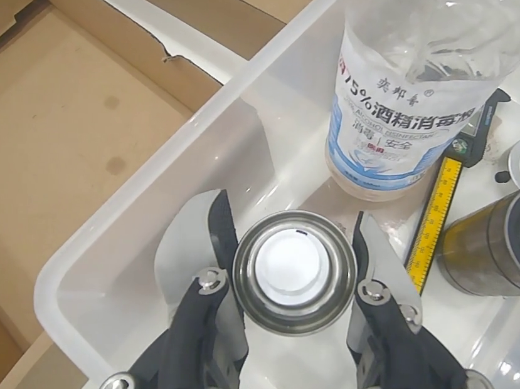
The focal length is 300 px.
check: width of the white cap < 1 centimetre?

no

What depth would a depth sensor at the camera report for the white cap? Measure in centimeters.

about 10.1 centimetres

